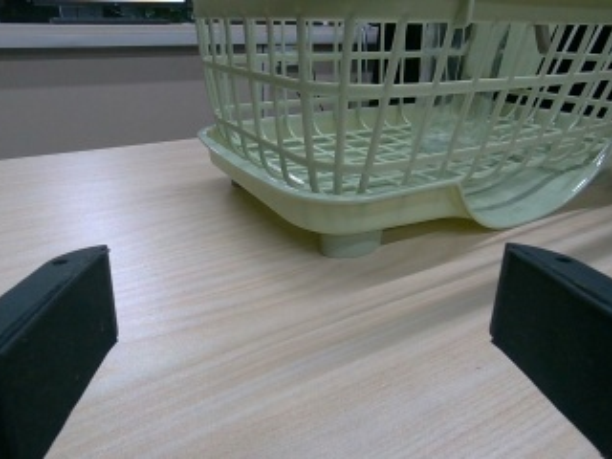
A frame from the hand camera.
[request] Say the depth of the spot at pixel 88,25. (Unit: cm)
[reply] Roughly 131.4cm from the viewpoint.
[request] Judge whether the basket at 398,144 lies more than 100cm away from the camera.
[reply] no
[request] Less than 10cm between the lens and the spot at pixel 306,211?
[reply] no
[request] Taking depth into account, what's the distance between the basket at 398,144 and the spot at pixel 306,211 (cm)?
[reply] They're about 23.9cm apart.
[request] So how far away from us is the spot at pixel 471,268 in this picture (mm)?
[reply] Depth: 265mm.
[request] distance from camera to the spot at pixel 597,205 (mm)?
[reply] Depth: 370mm.
